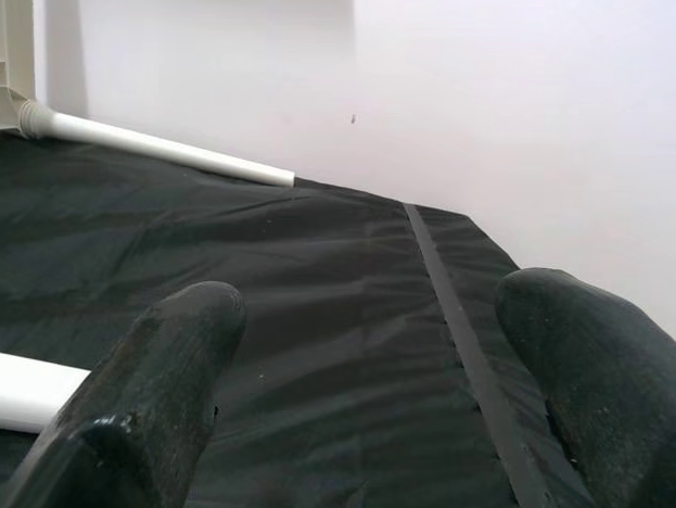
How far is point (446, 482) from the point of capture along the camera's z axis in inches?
8.32

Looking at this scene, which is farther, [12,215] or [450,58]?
[450,58]

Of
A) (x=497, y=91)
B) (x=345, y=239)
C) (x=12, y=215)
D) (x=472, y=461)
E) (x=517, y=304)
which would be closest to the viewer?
(x=517, y=304)

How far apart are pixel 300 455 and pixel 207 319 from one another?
145 millimetres

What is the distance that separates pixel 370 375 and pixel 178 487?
21.1cm

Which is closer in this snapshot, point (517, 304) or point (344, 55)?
point (517, 304)

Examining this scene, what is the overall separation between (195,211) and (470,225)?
391 mm

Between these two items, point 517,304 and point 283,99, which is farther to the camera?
point 283,99

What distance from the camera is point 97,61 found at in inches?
26.17

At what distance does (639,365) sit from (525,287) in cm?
3.0

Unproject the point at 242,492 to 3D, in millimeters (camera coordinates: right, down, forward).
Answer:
(-38, 94, 175)

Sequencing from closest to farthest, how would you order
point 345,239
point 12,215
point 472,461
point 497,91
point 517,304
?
point 517,304 → point 472,461 → point 12,215 → point 345,239 → point 497,91

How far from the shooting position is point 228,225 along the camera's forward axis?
0.450m

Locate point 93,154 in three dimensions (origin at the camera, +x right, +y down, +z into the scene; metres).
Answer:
(-0.333, -0.136, 0.592)

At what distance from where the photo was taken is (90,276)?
0.300m

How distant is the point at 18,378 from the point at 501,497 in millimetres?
223

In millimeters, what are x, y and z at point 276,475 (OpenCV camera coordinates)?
(-26, 94, 187)

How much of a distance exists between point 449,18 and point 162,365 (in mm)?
685

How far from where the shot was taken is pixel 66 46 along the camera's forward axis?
0.661 m

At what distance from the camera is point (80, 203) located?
0.418 metres

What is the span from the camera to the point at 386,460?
213mm

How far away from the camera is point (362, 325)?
32.7 centimetres

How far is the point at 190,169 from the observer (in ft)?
1.984
